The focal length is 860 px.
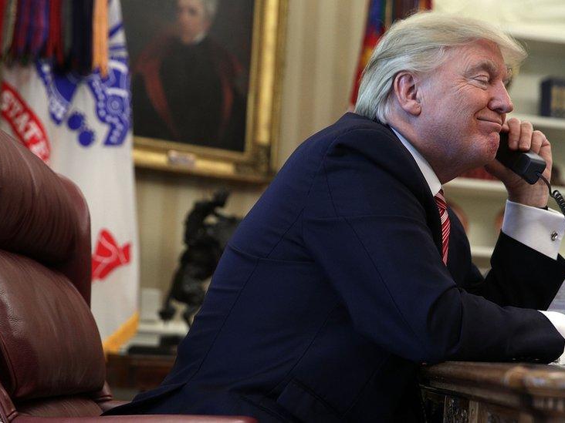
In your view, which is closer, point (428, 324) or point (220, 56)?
point (428, 324)

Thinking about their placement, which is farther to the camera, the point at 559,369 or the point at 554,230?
the point at 554,230

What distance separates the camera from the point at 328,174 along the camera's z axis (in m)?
1.50

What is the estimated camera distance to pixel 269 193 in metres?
1.63

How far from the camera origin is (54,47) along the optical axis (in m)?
3.87

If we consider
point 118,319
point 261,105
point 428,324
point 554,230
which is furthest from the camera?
point 261,105

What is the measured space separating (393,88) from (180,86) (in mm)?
2996

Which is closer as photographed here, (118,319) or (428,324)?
(428,324)

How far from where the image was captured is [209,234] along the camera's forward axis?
4.06 m

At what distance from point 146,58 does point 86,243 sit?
276 cm

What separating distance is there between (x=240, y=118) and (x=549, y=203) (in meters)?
1.91

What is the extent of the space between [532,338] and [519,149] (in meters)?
0.74

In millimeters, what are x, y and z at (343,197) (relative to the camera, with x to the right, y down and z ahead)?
(103, -23, 1452)

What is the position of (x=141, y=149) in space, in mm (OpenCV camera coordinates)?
(-725, -318, 4458)

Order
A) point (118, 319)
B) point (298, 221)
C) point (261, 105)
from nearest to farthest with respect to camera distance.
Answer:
point (298, 221) < point (118, 319) < point (261, 105)

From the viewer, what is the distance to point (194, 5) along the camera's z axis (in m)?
4.66

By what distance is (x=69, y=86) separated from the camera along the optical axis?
3995 mm

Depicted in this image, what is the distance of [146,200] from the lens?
4536mm

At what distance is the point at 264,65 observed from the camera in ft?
15.6

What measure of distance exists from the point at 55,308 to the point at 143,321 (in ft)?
8.85

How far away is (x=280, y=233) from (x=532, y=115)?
408 centimetres

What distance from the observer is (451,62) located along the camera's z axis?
1.74 metres

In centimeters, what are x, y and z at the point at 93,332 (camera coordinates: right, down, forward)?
(-41, 26, 187)
